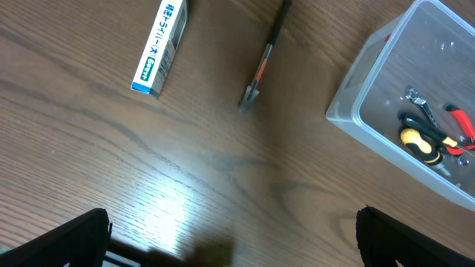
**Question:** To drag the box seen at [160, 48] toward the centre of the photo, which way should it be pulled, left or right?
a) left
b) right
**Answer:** b

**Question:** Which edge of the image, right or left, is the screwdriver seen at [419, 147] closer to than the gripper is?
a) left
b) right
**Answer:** b

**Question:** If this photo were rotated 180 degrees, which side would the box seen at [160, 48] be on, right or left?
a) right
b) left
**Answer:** a

